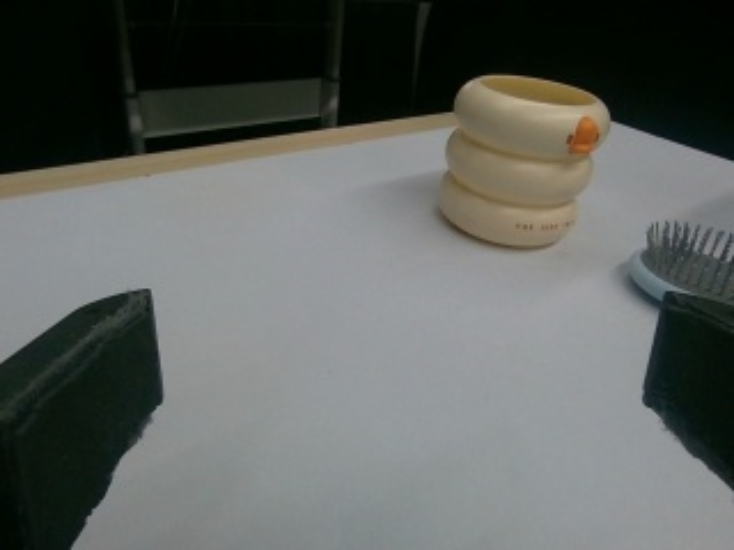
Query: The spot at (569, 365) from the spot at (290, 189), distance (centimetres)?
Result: 24.7 centimetres.
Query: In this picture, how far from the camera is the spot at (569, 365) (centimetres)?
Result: 26.0 centimetres.
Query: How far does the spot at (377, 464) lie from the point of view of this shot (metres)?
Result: 0.197 metres.
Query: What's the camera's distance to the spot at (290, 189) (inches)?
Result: 15.7 inches.
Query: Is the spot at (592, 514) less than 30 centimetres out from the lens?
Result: Yes.
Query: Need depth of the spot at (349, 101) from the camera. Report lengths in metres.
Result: 2.158 metres.
